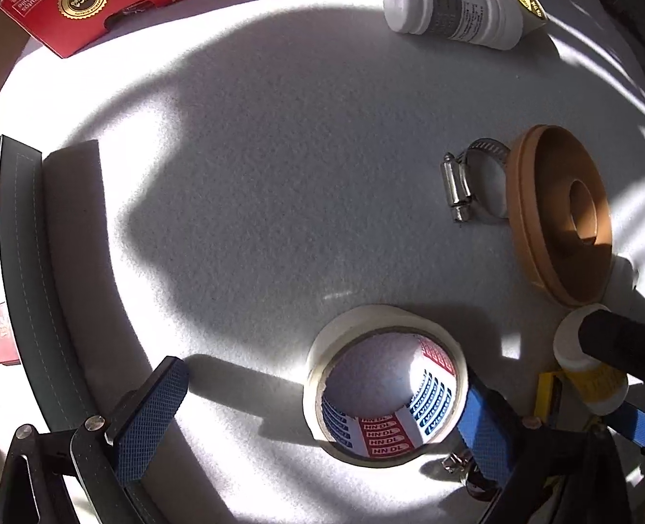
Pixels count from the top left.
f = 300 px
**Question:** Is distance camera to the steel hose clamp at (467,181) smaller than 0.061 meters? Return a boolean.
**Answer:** false

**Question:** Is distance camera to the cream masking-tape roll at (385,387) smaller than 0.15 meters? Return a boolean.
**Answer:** true

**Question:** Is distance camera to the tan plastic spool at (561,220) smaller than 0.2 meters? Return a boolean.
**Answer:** true

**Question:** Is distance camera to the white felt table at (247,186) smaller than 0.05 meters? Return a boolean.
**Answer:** false

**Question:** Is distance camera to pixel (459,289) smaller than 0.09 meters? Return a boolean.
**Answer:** false

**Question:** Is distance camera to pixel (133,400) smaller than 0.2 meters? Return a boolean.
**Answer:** true

